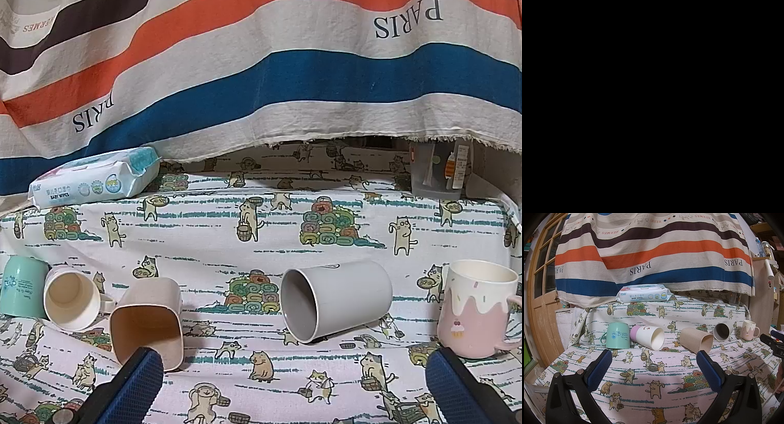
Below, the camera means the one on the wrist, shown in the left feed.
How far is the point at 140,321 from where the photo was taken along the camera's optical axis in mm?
294

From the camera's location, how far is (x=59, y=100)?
0.45 meters

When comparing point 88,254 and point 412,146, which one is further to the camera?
point 88,254

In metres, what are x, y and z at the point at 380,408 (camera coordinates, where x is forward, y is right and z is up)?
(0.202, 0.093, -0.154)

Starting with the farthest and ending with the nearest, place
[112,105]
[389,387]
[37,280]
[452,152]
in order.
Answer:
[112,105], [37,280], [452,152], [389,387]

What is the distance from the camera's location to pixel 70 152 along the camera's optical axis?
51.2cm

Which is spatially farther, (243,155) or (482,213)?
(243,155)

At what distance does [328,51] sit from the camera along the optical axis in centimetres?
34.3

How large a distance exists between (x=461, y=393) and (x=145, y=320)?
298 mm

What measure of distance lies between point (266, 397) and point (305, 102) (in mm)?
307

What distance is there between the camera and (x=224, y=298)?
41.6 cm

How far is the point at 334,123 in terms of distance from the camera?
36.5cm

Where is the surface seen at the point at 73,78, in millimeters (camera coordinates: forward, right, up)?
(447, -327, 242)

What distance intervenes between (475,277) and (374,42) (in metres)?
0.33

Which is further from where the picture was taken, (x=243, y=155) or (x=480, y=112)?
(x=243, y=155)

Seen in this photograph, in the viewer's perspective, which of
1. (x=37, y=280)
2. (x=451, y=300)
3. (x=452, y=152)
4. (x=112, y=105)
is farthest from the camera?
(x=112, y=105)

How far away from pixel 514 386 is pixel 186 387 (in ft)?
1.02

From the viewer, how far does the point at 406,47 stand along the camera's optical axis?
35.0 centimetres

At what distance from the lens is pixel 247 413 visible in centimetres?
21.2

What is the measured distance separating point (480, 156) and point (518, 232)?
0.16 meters

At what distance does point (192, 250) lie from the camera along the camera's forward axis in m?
0.41

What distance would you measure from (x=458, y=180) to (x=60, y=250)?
595mm

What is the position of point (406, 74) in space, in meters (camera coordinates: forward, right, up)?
(0.360, 0.184, 0.189)
